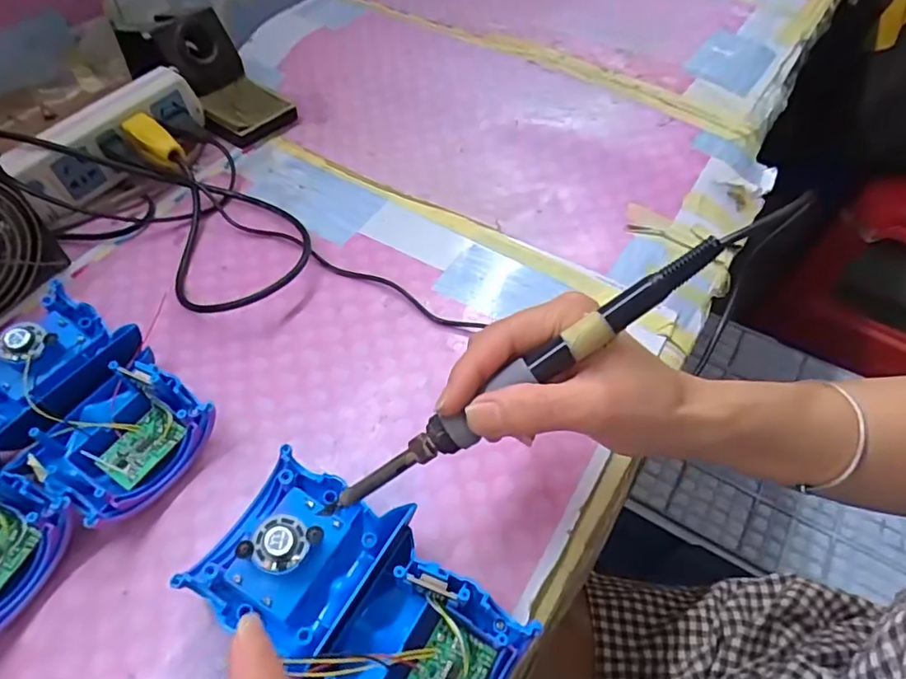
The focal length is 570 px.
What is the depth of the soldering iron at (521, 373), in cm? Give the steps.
Edge pixels: (327, 513), (716, 237)
True span across the line of sight ≈ 20.9 cm
Span in pixels = sqrt((716 - 327)^2 + (513 - 237)^2) = 477 px
Depth = focal length * true span / span in pixels = 570 * 20.9 / 477 = 25.0 cm
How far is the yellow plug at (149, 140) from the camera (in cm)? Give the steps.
Edge pixels: (128, 117), (178, 168)
True span across the line of sight ≈ 5.8 cm
Span in pixels = sqrt((178 - 128)^2 + (168 - 117)^2) = 71 px
Depth = focal length * true span / span in pixels = 570 * 5.8 / 71 = 46.6 cm
